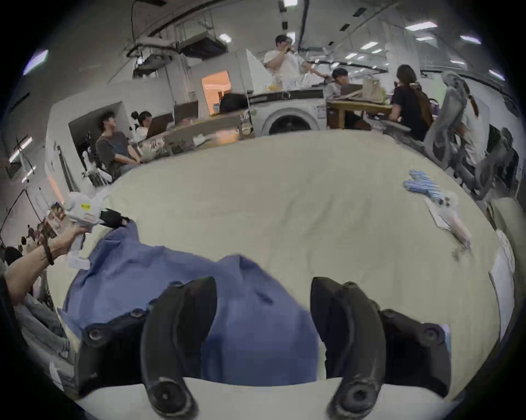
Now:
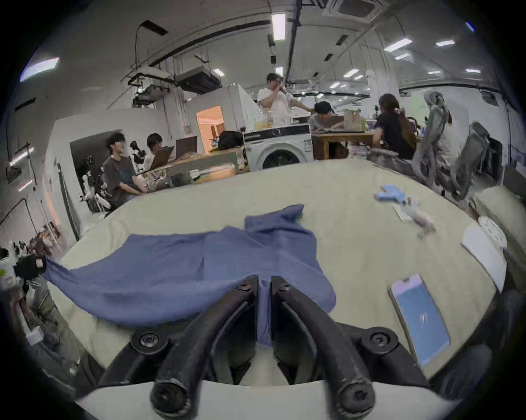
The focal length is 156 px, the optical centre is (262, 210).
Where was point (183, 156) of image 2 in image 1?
[182, 122]
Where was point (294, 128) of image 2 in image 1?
[305, 93]
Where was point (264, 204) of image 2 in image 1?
[263, 181]
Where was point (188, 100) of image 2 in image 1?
[192, 66]
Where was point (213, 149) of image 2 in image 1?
[215, 113]
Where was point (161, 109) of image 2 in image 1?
[164, 77]
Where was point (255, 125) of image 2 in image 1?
[262, 88]
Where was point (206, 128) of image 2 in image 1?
[212, 94]
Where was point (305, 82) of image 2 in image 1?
[319, 50]
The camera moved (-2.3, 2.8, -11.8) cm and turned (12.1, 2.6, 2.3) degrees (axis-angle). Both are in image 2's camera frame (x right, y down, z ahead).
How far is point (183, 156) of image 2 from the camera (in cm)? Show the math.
Match in image 1: (182, 122)
Lens distortion: too large to triangulate
Depth ≈ 132.3 cm
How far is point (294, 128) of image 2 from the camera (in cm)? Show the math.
Match in image 1: (305, 93)
Lens distortion: too large to triangulate
Depth ≈ 118.8 cm
